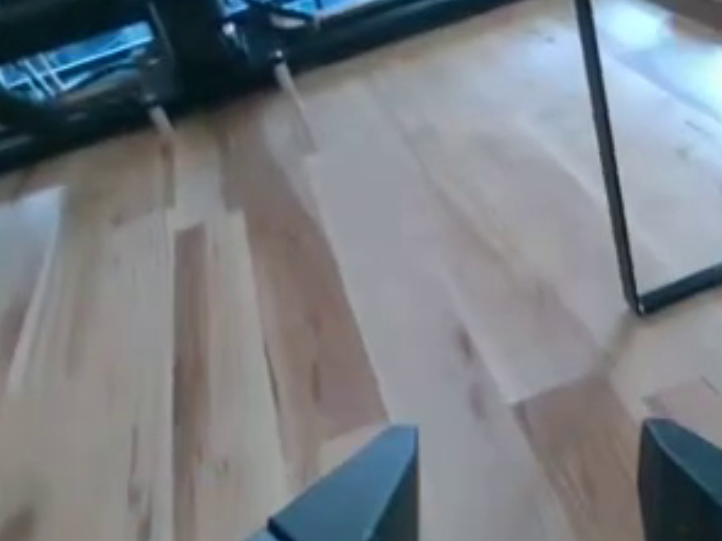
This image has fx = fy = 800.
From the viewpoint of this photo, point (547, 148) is 46.1 cm away.
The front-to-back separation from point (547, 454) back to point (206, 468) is 5.0 cm.
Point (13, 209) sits 62.4 cm from the camera.
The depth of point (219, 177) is 56.2 cm.
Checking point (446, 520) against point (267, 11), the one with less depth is point (446, 520).
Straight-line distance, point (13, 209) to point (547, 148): 40.1 cm.
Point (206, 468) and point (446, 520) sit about 10.7 cm from each other.
